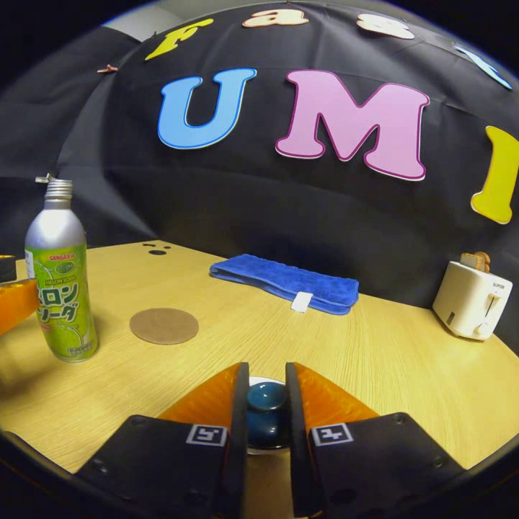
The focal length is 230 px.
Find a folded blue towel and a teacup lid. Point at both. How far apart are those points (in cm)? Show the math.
Folded blue towel: at (285, 282), depth ~ 53.1 cm
Teacup lid: at (266, 405), depth ~ 9.4 cm
Gap across the image ~ 5.4 cm
Depth gap = 53.1 - 9.4 = 43.7 cm
Distance = sqrt(gap across the image**2 + depth gap**2) = sqrt(5.4**2 + 43.7**2) = 44.0 cm
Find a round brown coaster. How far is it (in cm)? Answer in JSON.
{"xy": [163, 326], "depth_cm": 28.0}
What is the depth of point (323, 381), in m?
0.110
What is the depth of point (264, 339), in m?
0.307
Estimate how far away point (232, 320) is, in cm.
34.9
